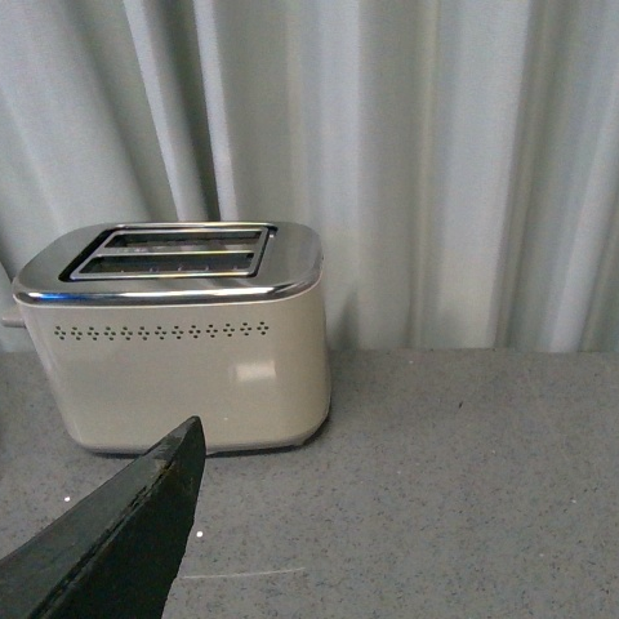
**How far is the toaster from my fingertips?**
The gap is 34.2cm.

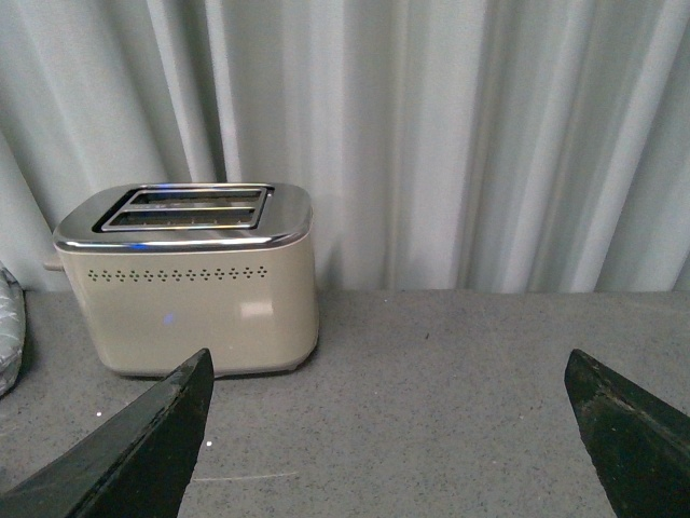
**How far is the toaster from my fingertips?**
The gap is 34.3cm.

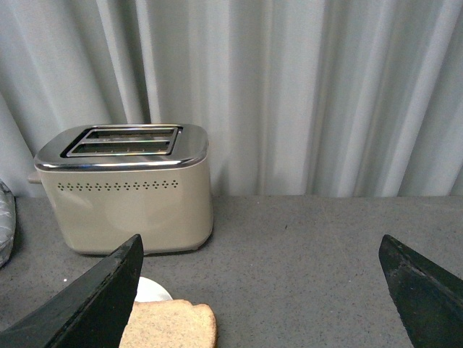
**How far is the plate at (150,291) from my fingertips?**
The gap is 36.2cm.

